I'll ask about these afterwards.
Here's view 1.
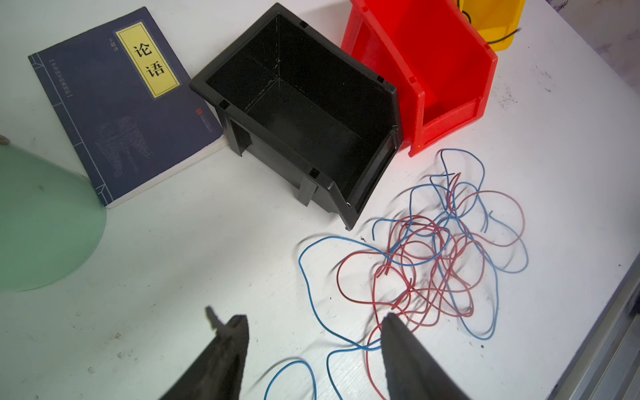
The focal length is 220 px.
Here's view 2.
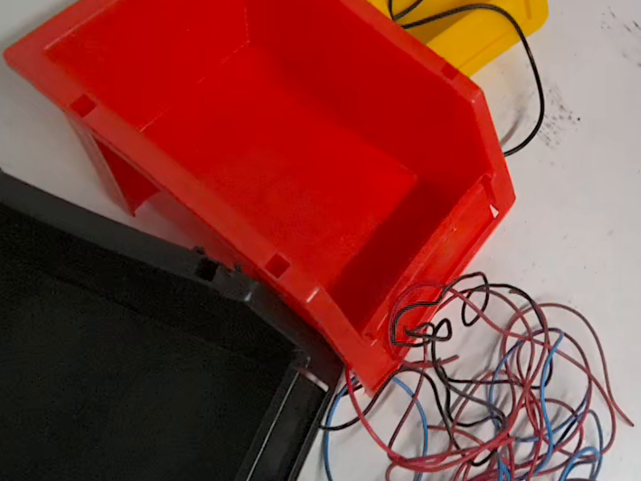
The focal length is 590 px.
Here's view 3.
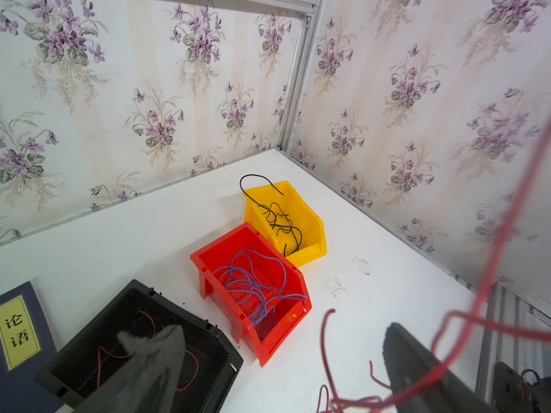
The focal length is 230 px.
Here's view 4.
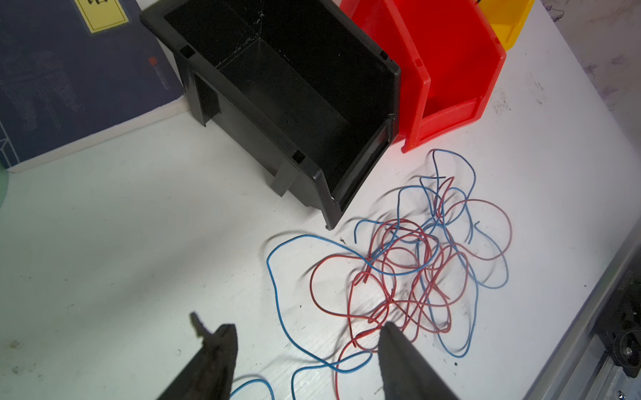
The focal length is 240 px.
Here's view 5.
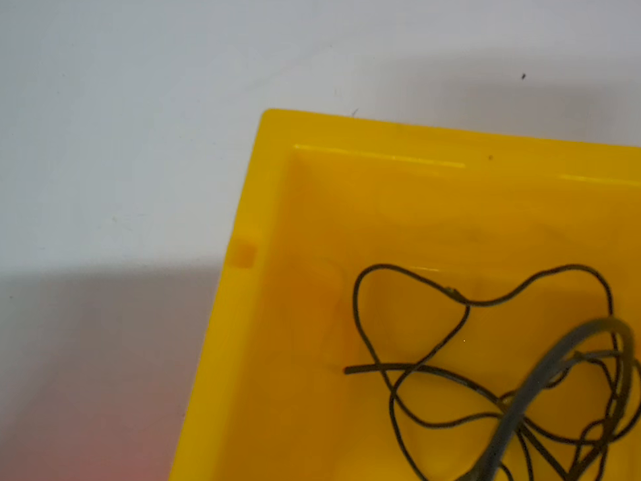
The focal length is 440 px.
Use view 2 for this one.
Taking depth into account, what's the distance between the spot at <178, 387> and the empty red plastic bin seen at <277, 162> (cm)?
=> 11.3 centimetres.
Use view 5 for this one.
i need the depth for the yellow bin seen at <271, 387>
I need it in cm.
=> 11.3 centimetres.
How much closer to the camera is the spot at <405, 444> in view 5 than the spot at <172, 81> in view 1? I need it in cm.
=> 9.9 centimetres.
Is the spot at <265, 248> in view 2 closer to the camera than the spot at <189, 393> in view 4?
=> No.
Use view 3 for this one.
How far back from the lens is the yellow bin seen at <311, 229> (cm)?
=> 50.5 centimetres.
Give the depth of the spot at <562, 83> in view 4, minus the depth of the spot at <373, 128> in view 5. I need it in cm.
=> 31.5 centimetres.
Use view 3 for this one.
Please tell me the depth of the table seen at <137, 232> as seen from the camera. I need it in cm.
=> 47.3 centimetres.
